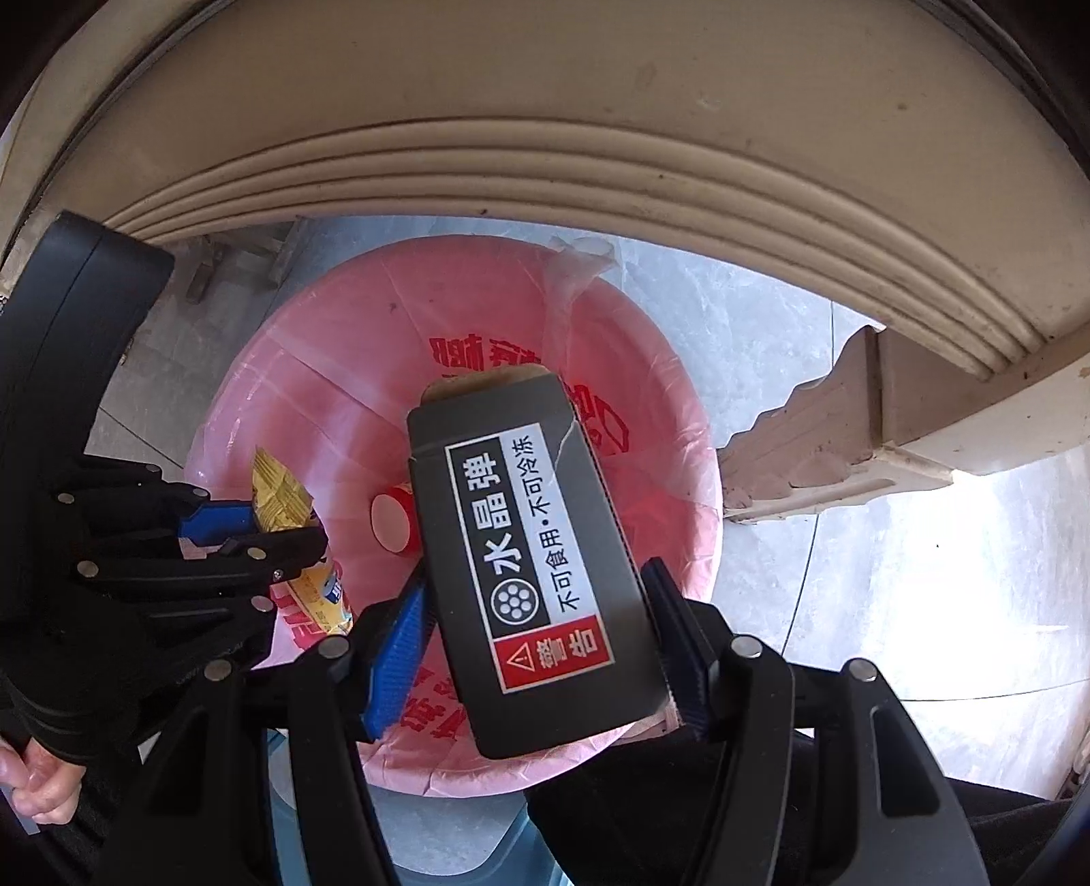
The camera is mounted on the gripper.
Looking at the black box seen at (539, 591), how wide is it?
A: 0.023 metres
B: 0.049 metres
B
